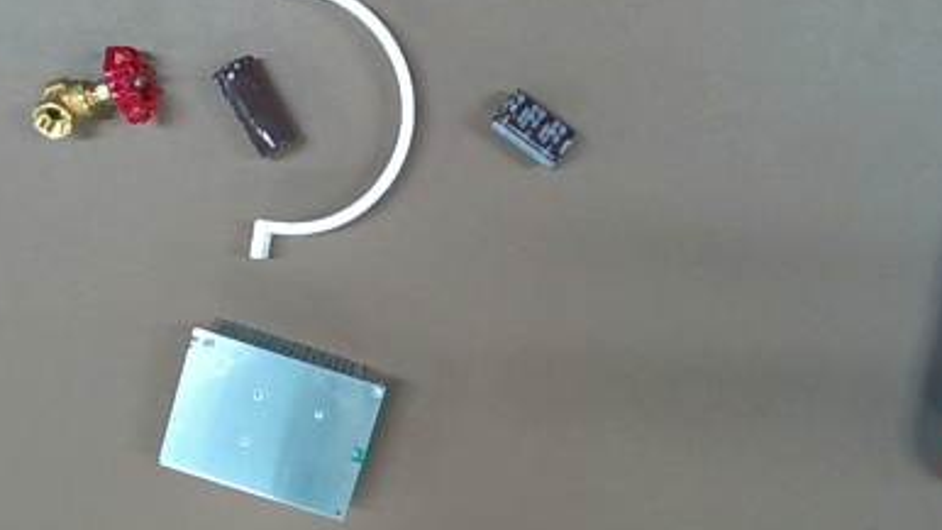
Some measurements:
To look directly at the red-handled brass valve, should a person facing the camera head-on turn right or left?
right
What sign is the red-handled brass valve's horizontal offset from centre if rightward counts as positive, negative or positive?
negative
